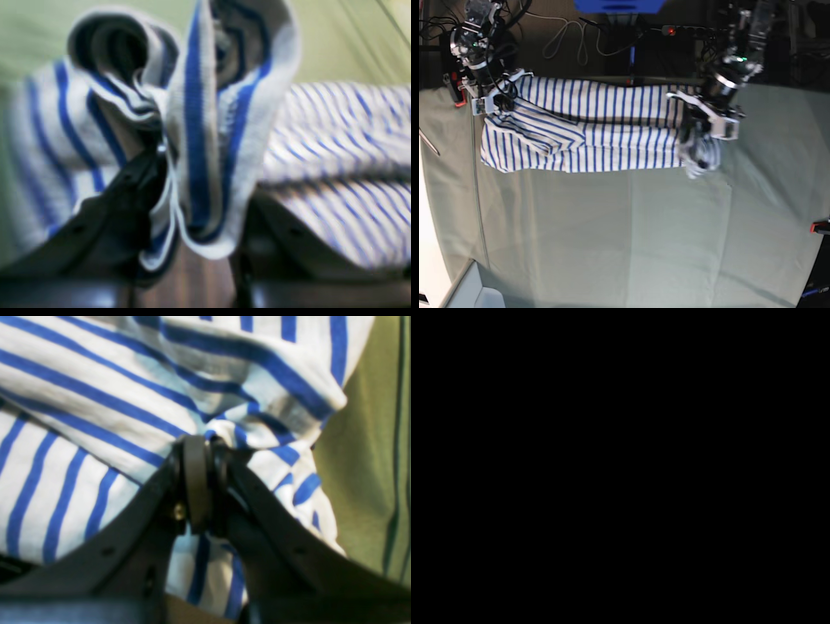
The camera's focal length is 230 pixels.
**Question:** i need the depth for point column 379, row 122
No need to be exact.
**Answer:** around 25 centimeters

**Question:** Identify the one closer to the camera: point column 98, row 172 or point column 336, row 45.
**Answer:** point column 98, row 172

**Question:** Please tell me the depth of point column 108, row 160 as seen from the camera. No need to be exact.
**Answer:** around 13 centimeters

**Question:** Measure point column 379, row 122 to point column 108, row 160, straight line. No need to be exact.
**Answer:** around 26 centimeters

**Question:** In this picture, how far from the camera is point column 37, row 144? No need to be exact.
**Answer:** around 14 centimeters

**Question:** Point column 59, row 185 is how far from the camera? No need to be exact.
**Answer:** around 13 centimeters

